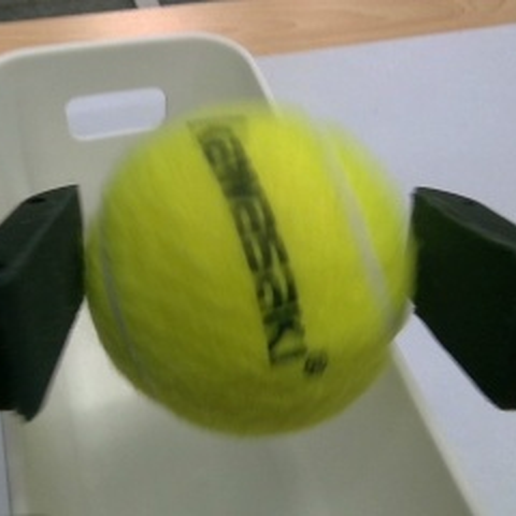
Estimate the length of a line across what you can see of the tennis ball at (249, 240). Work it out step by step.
Actual size ≈ 5.1 cm
Endpoints: (249, 106), (249, 433)
Size in pixels = 433 − 106 = 327 px
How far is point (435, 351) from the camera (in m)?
0.221
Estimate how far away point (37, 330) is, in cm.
7.6
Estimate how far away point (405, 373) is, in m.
0.114
